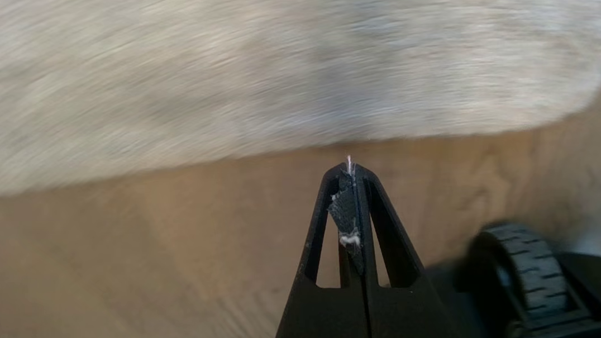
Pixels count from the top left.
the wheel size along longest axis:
13.1 cm.
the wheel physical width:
7.2 cm.
